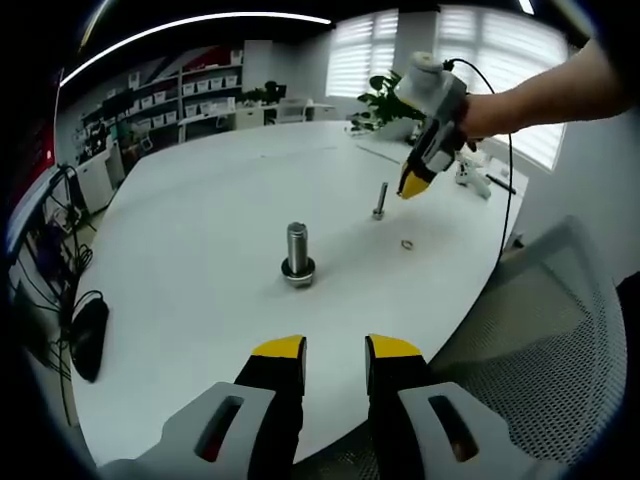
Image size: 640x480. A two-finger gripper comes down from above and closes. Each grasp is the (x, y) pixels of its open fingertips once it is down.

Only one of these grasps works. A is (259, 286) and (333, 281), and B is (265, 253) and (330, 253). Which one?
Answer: B

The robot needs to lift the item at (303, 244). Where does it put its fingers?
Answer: [[281, 253], [314, 253]]

